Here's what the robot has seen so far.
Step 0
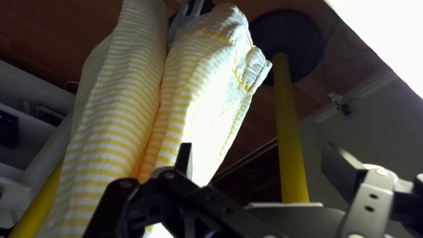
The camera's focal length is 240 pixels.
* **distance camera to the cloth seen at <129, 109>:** 20.6cm
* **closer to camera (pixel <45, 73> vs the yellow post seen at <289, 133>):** The yellow post seen at <289, 133>
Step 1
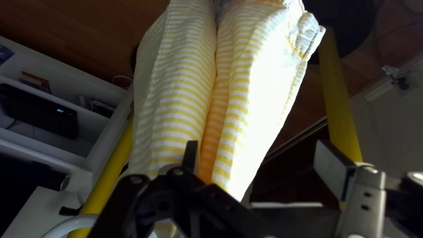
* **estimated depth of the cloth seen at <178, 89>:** 19.9cm
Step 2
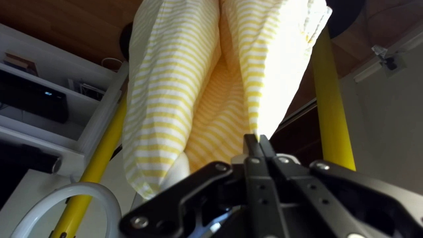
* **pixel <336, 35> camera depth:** 100.1cm
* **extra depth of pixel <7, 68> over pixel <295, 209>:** 109.1cm
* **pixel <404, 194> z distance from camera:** 10.0cm
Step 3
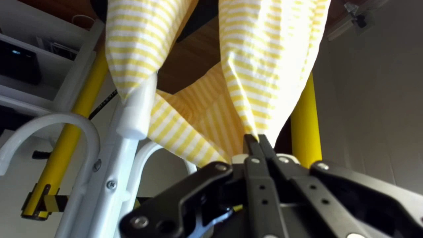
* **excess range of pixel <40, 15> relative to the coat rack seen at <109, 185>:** 98.0cm
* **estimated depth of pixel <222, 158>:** 17.6cm
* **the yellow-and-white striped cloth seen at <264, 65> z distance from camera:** 17.9cm
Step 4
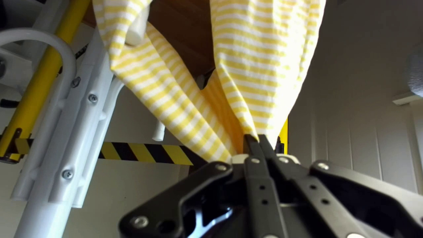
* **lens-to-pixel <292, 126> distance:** 107.0cm
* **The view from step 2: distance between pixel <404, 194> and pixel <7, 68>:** 156.0cm
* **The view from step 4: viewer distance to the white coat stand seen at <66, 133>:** 27.5cm
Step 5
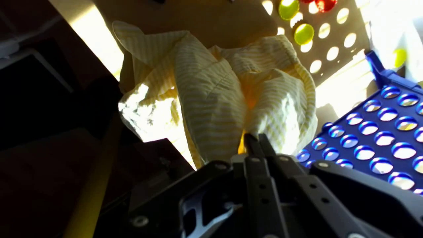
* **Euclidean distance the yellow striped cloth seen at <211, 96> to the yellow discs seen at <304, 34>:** 26.5cm
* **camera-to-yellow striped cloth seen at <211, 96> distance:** 20.2cm
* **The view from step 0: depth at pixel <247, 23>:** 31.3cm
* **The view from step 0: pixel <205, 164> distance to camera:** 21.4cm
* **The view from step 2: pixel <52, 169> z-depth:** 102.2cm
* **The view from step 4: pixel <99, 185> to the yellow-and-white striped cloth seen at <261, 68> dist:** 166.9cm
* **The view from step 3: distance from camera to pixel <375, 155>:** 84.8cm
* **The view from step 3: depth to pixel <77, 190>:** 26.8cm
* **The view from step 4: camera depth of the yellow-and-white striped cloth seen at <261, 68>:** 17.1cm
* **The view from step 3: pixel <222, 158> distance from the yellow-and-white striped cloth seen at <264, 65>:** 7.5cm
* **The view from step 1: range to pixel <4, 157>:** 103.9cm
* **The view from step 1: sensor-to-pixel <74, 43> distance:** 132.6cm
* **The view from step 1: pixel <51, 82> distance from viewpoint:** 138.1cm
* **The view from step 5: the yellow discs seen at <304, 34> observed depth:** 38.8cm
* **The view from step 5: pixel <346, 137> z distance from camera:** 40.5cm
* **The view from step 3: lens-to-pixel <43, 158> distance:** 123.6cm
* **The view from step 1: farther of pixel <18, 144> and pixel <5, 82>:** Pixel <5, 82>
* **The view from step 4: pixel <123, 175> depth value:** 166.6cm
